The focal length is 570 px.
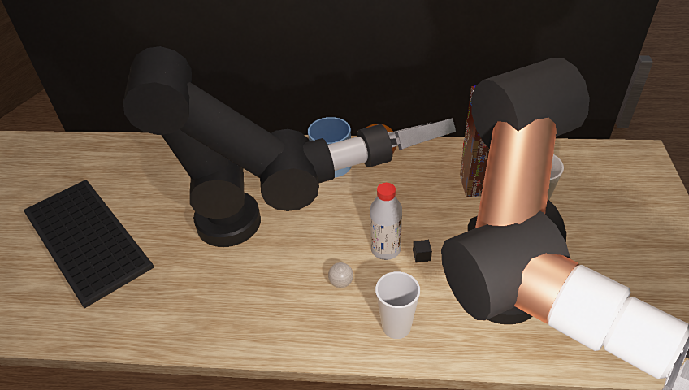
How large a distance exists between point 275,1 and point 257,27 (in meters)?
0.084

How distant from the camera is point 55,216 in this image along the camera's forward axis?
1098 millimetres

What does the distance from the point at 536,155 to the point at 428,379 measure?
385mm

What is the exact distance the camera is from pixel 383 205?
0.928 metres

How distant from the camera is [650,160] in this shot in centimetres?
116.0

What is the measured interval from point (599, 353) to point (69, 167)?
1.083 metres

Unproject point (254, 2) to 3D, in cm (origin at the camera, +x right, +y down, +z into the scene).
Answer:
(-21.0, -45.1, 133.4)

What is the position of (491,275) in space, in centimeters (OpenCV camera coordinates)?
(15.1, 8.2, 58.5)

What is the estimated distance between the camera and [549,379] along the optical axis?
0.833 meters

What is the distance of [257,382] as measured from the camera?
71.03 inches

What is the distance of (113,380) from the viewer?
1.831 meters

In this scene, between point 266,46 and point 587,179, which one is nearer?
point 587,179

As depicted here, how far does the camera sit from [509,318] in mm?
887

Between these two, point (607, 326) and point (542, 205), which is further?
point (542, 205)

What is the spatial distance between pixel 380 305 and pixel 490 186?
274mm

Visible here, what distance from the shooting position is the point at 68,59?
4.881ft

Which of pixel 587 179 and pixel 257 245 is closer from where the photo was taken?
pixel 257 245
